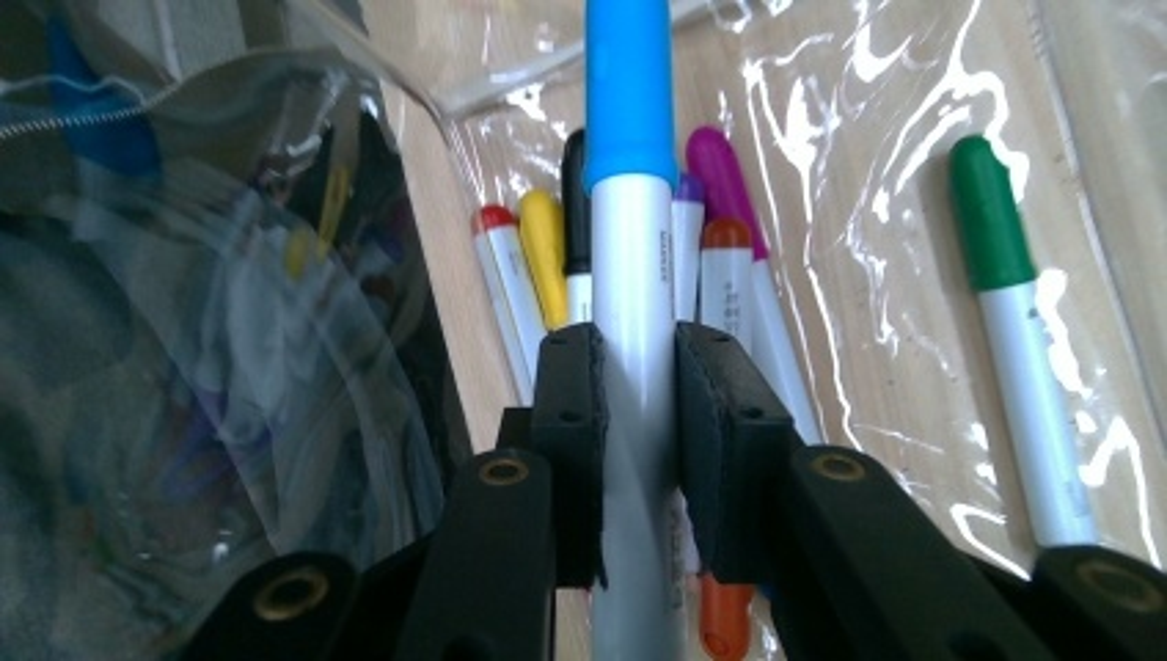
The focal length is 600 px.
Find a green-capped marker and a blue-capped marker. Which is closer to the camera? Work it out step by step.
Green-capped marker: at (997, 263), depth ≈ 17.7 cm
Blue-capped marker: at (628, 169), depth ≈ 11.5 cm
Depths: 11.5 < 17.7
Answer: blue-capped marker
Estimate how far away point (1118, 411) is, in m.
0.19
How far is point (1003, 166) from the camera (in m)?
0.18
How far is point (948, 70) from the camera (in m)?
0.19
